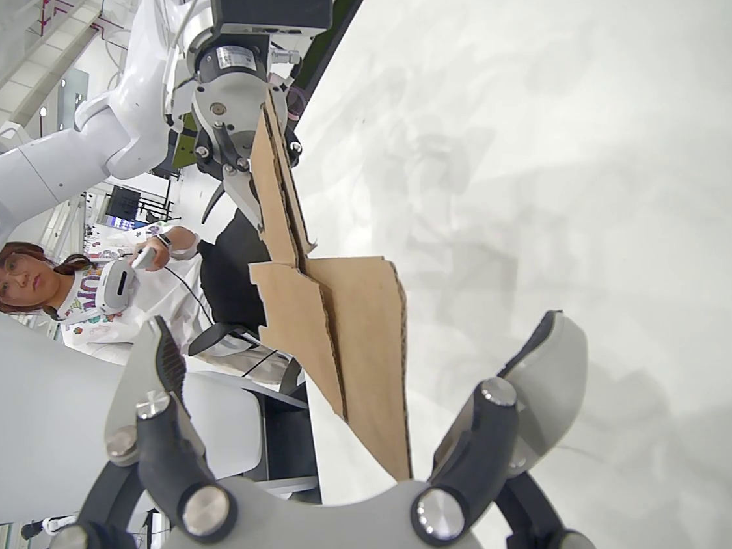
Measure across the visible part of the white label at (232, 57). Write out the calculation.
Real span ≈ 2.8 cm
Opposite edges: (217, 57), (254, 59)
Span in the image = √((254 - 217)² + (59 - 57)²) = 37 px
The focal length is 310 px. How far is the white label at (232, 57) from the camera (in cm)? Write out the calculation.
Distance = focal length · real span / span in the image = 310 · 2.8 / 37 = 23.5 cm
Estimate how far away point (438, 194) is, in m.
0.29
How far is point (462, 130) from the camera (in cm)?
28.1
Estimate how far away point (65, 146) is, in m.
0.41
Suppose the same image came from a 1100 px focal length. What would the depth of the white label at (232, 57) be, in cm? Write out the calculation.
Distance = focal length · real span / span in the image = 1100 · 2.8 / 37 = 83.2 cm
